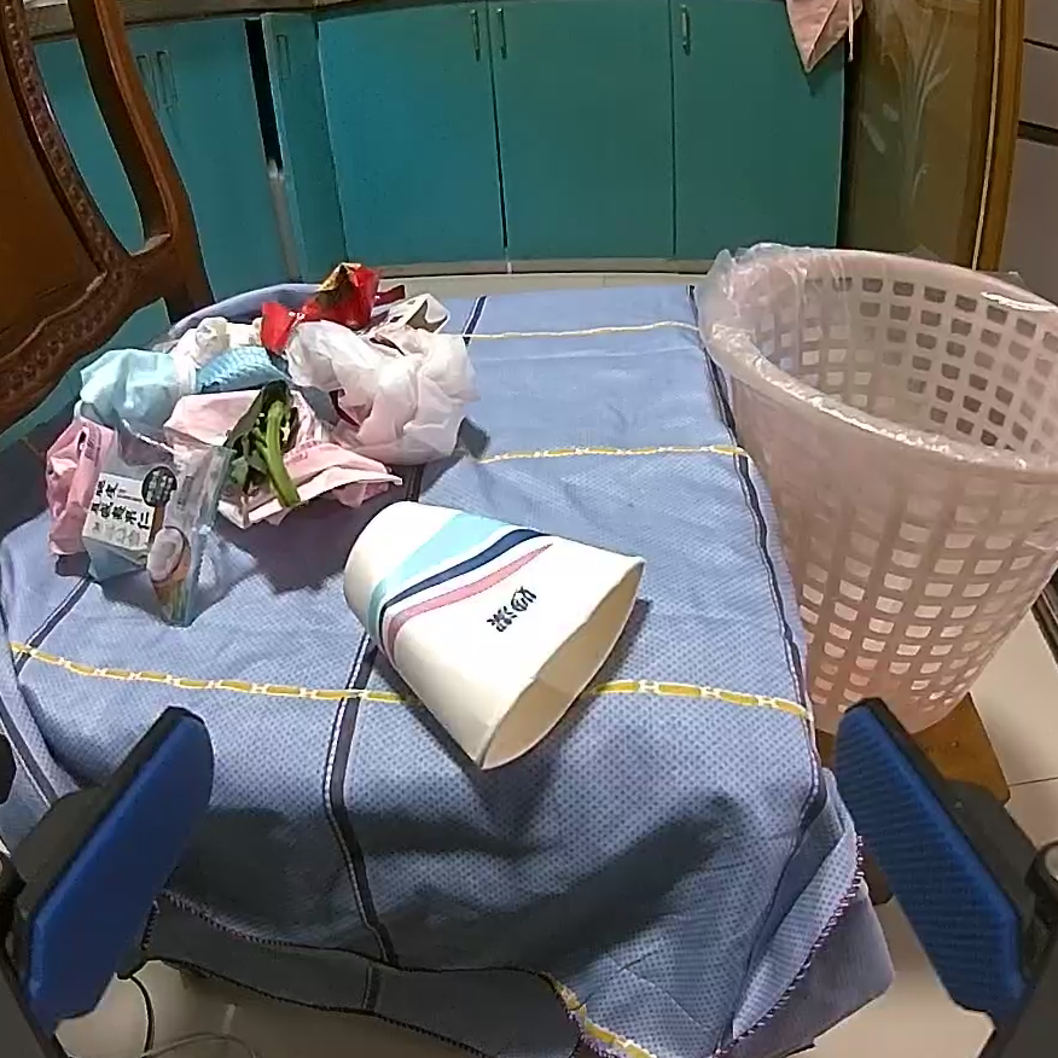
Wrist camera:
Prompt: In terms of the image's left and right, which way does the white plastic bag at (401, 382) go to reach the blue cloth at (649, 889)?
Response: right

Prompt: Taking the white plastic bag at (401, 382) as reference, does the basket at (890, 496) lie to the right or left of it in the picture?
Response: right

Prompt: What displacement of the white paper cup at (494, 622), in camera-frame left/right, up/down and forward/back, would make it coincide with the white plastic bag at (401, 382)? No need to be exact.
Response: left 48 mm, then up 93 mm, then forward 108 mm

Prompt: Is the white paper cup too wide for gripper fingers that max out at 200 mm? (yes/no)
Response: no

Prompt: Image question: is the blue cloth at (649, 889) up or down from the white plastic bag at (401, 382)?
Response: down

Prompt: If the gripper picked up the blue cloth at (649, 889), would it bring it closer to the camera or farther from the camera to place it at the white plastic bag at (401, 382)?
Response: farther

